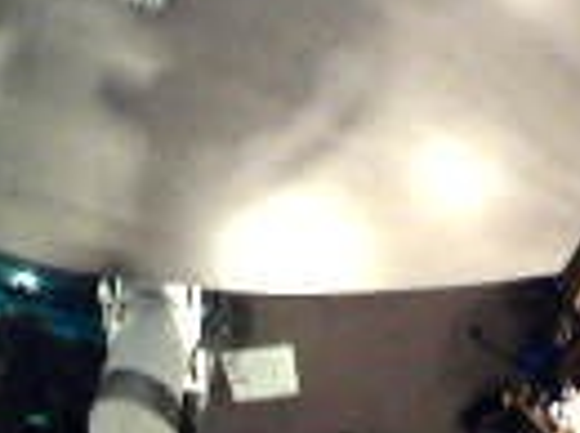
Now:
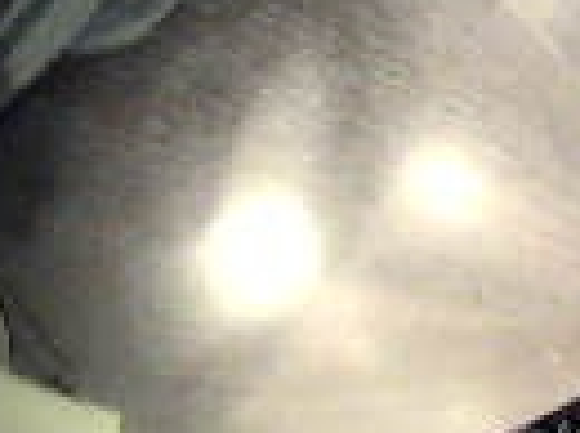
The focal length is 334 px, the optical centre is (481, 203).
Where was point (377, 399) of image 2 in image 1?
[287, 186]
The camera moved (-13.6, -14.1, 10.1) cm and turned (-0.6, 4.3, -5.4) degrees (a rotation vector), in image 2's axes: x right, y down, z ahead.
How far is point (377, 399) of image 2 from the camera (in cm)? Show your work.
Same point in image 1: (287, 186)
Lens distortion: too large to triangulate
Depth ≈ 16.0 cm
